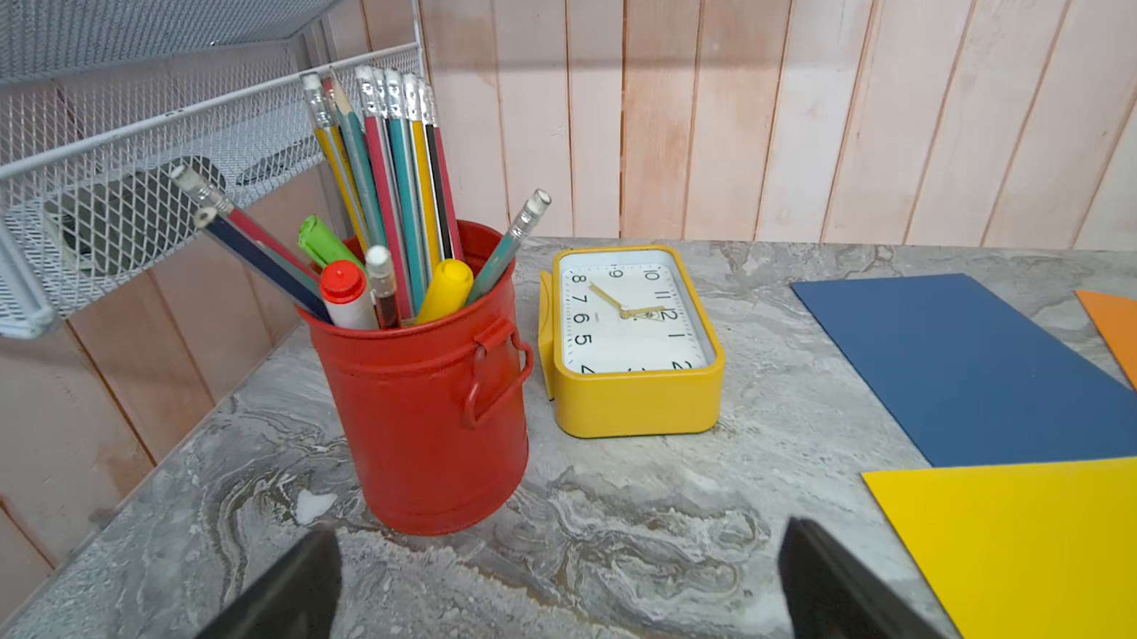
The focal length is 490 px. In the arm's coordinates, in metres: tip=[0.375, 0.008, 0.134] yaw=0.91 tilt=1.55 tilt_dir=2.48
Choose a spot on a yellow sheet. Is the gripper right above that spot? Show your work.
Yellow sheet: pixel (1096, 585)
Going straight down, the gripper lands: below the picture
Error right in the picture ≈ 0.215 m
Error up in the picture ≈ 0.059 m
Picture right, in the arm's axes = (cos(yaw), sin(yaw)) = (cos(0.91), sin(0.91)) = (0.614, 0.790)
Picture up, in the arm's axes = (-sin(yaw), cos(yaw)) = (-0.790, 0.614)
Move = error right × picture right + error up × picture up = 0.215 × (0.614, 0.790) + 0.059 × (-0.790, 0.614) = (0.085, 0.206) m
Goal = tip + move = (0.375, 0.008) + (0.085, 0.206) = (0.460, 0.214) m
Distance to move = √(0.085² + 0.206²) = 0.223 m
Lined up (within 0.02 m)? 0.223 ≥ 0.02, so no
